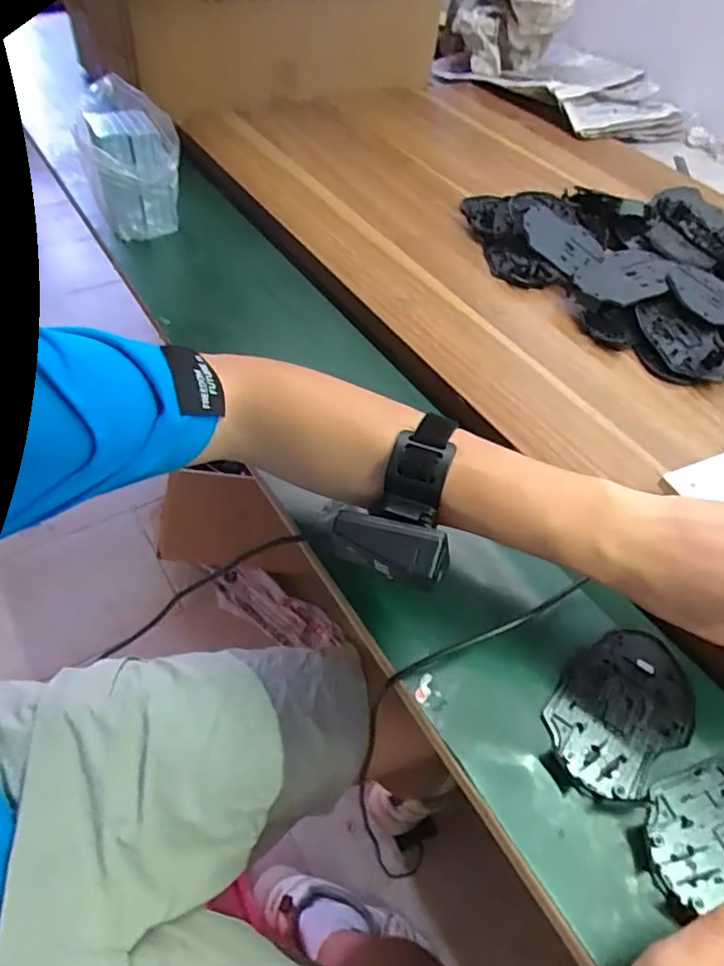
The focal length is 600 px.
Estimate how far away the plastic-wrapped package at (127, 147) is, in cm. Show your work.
Endpoints: (105, 75), (160, 237)
Actual size ≈ 19.4 cm
Apparent size = √((160 − 105)² + (237 − 75)²) = 171 px
Distance from the camera = focal length × actual size ÷ apparent size = 600 × 19.4 ÷ 171 = 68.1 cm
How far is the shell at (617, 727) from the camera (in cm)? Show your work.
Endpoints: (617, 629), (617, 804)
Actual size ≈ 10.9 cm
Apparent size = 804 − 629 = 175 px
Distance from the camera = focal length × actual size ÷ apparent size = 600 × 10.9 ÷ 175 = 37.4 cm
